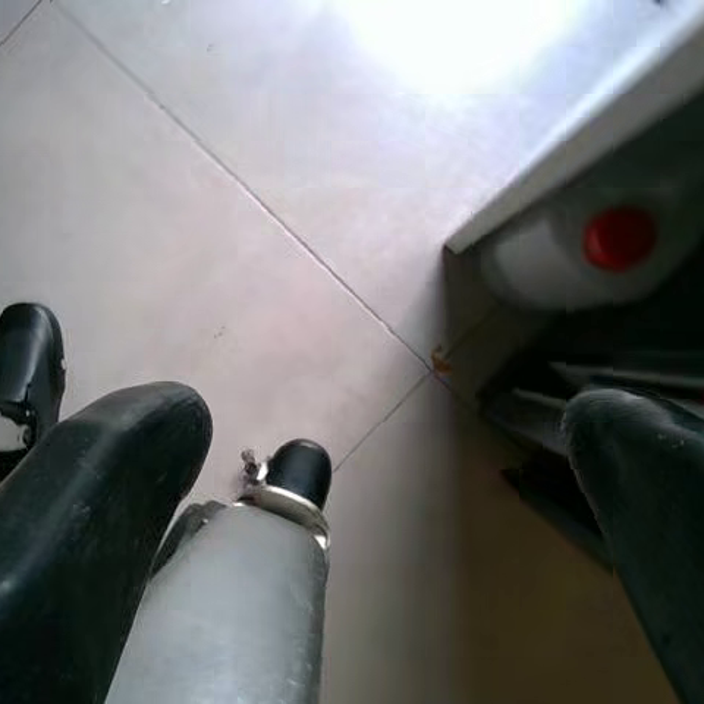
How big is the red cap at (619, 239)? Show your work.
Actual size ≈ 4.6 cm
Edges: (619, 207), (619, 272)
Size in pixels = 272 - 207 = 65 px
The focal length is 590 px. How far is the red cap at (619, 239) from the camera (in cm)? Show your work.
Depth = focal length × actual size / size in pixels = 590 × 4.6 / 65 = 41.8 cm
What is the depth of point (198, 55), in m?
0.658
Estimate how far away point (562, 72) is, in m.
0.635
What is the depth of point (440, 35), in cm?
64.2
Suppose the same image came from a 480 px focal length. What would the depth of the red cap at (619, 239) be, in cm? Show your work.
Depth = focal length × actual size / size in pixels = 480 × 4.6 / 65 = 34.0 cm
